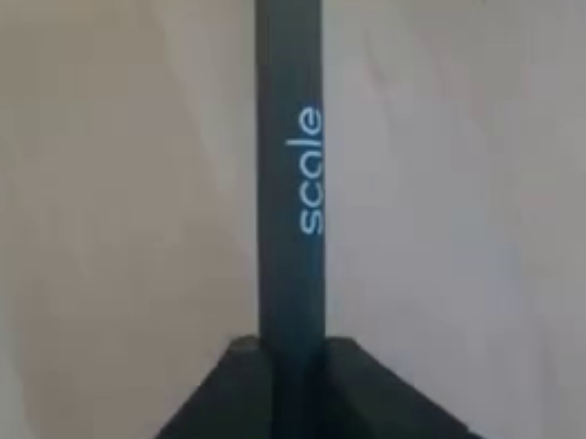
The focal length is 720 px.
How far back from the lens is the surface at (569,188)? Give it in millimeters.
approximately 133 mm
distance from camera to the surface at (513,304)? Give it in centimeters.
approximately 13.1 cm
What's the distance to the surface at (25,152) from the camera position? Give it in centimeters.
approximately 13.1 cm
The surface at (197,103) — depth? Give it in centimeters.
approximately 13.3 cm
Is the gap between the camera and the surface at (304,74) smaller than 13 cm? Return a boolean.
true
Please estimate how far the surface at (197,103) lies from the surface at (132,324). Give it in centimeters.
approximately 4.2 cm
